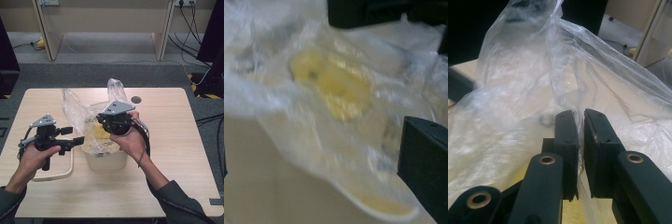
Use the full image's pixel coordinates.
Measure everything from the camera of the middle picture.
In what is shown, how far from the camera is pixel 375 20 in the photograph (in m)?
0.151

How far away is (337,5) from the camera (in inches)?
5.63

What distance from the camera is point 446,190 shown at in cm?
8.2

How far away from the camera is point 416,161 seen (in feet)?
0.313

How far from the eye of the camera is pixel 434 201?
0.287ft

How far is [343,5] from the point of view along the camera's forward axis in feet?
0.466

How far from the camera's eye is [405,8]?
5.87 inches

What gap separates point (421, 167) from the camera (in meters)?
0.093

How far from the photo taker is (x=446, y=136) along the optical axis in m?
0.088
